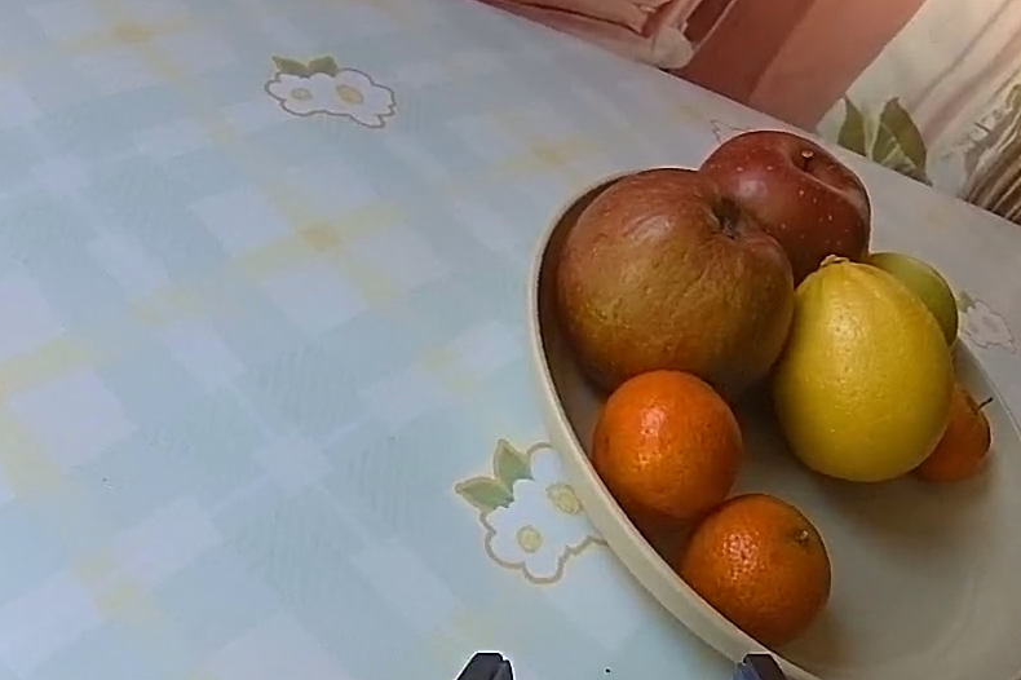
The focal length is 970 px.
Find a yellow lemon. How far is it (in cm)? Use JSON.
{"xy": [865, 376], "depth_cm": 25.7}
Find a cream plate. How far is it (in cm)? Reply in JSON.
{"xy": [936, 616], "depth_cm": 28.3}
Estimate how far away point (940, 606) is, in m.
0.287
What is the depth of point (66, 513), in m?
0.176
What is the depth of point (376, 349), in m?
0.244
